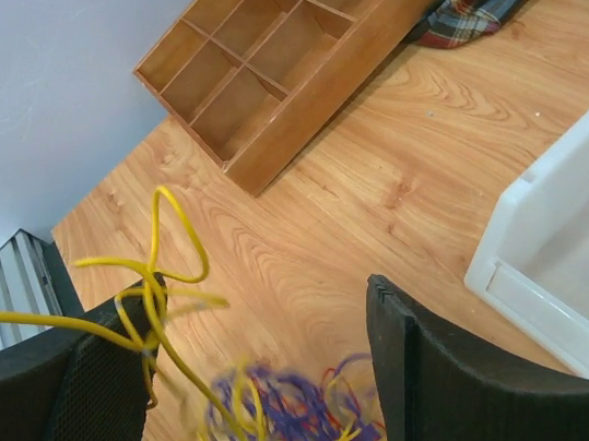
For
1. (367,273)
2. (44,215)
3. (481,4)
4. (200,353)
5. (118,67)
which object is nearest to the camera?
(367,273)

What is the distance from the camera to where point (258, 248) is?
0.41 m

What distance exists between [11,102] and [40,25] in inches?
3.60

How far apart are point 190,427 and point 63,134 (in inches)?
15.61

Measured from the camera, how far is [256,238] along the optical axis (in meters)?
0.42

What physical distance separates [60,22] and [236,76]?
0.708 feet

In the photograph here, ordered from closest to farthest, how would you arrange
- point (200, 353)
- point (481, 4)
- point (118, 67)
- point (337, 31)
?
point (200, 353) → point (481, 4) → point (337, 31) → point (118, 67)

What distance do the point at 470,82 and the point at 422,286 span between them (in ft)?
0.61

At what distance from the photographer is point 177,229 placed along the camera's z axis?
1.538 ft

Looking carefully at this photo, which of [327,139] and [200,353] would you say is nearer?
[200,353]

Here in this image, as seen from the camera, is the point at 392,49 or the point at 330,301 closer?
the point at 330,301

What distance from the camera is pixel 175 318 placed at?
0.41 m

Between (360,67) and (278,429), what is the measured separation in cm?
30.7

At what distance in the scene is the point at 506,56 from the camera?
0.40 metres

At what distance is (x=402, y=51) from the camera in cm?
45.2

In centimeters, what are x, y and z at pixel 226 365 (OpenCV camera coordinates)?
(-5.3, 11.4, 36.6)

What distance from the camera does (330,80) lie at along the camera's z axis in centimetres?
41.2

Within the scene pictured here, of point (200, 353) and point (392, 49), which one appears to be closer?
point (200, 353)

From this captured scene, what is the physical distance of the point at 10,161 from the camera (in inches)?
21.61

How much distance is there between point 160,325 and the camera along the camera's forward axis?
137 mm

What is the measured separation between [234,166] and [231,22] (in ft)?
0.67

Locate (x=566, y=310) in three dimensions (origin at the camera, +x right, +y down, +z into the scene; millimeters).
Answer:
(140, 46, 242)

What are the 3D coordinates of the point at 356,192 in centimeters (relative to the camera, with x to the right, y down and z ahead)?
(5.2, -2.3, 39.5)
